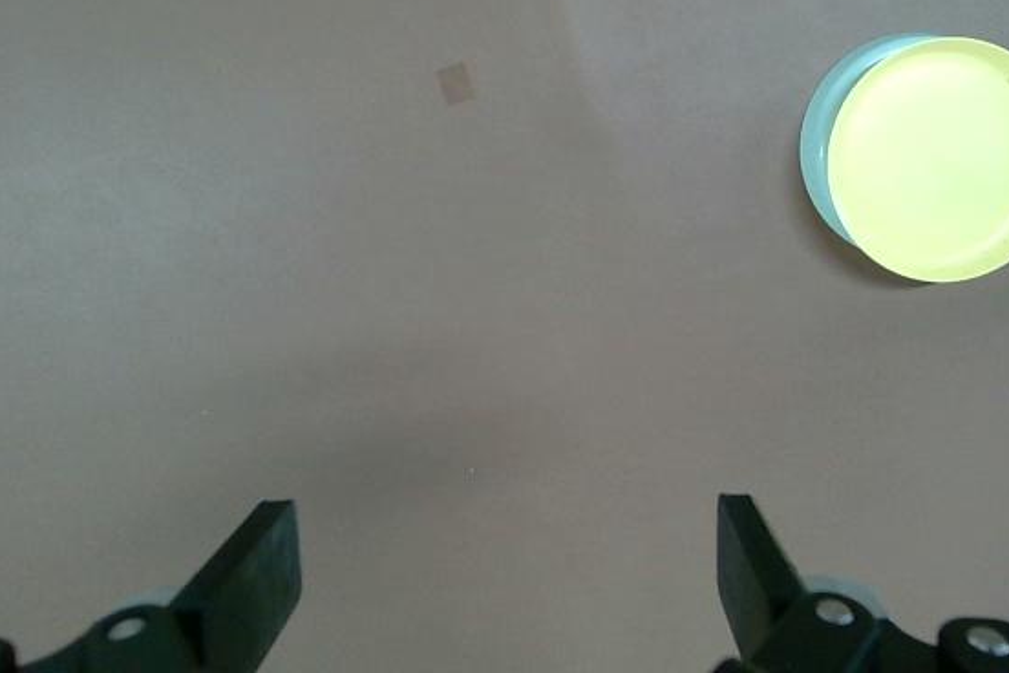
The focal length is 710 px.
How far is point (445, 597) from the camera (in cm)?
60.0
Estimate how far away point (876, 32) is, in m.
0.56
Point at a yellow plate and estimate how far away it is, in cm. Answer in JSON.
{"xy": [949, 152], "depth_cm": 54.5}
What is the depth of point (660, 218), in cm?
57.3
